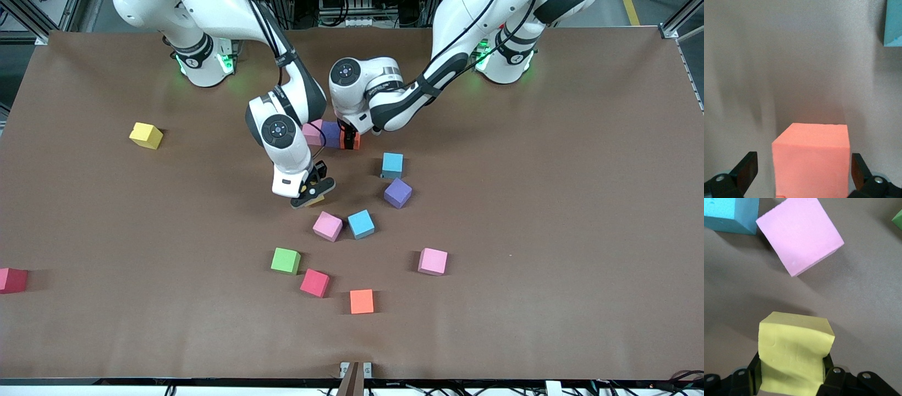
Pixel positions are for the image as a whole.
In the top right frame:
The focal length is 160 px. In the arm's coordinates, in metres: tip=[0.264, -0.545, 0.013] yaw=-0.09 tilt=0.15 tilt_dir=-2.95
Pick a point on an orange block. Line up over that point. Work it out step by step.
Orange block: at (811, 158)
Spot straight below the gripper: (804, 161)
Gap right in the picture ~ 0.014 m
Gap up in the picture ~ 0.022 m
Picture right, in the arm's axes = (cos(yaw), sin(yaw)) = (cos(-0.09), sin(-0.09)) = (0.996, -0.090)
Picture up, in the arm's axes = (-sin(yaw), cos(yaw)) = (0.090, 0.996)
Move = gap right * picture right + gap up * picture up = 0.014 * (0.996, -0.090) + 0.022 * (0.090, 0.996) = (0.016, 0.021) m
Goal = tip + move = (0.264, -0.545) + (0.016, 0.021) = (0.280, -0.524) m
Length of the move = sqrt(0.016**2 + 0.021**2) = 0.026 m
Already lined up (within 0.02 m)? 0.026 >= 0.02, so no
